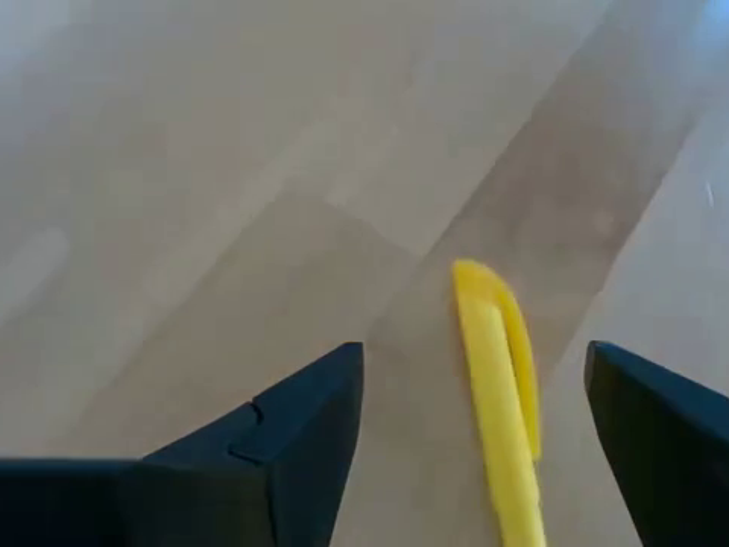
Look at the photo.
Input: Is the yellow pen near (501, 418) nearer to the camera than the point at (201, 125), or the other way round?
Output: The yellow pen near (501, 418).
